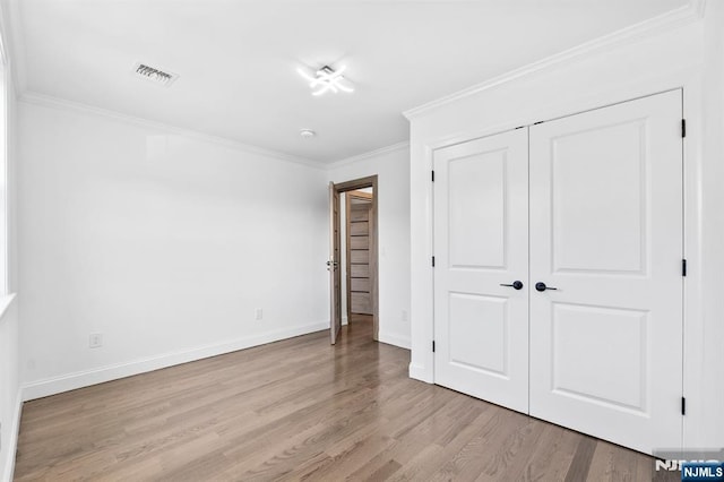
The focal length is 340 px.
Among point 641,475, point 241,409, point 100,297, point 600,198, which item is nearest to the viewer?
point 641,475

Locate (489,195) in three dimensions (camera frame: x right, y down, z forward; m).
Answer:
(0.99, -0.36, 2.61)

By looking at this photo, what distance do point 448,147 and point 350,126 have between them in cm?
113

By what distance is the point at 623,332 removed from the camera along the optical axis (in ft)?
6.64

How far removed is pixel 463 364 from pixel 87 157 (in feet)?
12.2

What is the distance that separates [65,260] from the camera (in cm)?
284

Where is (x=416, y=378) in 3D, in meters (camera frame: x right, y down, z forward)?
(0.50, 1.25, 3.04)

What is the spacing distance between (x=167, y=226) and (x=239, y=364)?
160cm

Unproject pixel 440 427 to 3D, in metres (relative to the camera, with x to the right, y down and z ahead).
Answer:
(0.53, 1.24, 2.25)

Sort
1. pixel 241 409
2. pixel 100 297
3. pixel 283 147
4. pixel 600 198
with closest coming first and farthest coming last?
pixel 600 198 < pixel 241 409 < pixel 100 297 < pixel 283 147

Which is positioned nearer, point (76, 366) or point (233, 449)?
point (233, 449)

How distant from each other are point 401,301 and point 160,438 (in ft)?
8.94

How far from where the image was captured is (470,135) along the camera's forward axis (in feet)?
8.90

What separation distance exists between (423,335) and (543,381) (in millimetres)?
999

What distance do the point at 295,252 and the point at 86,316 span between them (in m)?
2.32

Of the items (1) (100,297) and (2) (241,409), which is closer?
(2) (241,409)

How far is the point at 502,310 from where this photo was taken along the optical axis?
8.32ft

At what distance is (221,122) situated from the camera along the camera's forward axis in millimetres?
3391

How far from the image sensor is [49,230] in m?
2.78

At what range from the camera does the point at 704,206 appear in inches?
68.7

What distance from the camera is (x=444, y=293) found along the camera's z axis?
2.89 metres

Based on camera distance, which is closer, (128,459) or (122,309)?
(128,459)

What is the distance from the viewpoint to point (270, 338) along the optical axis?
4285mm
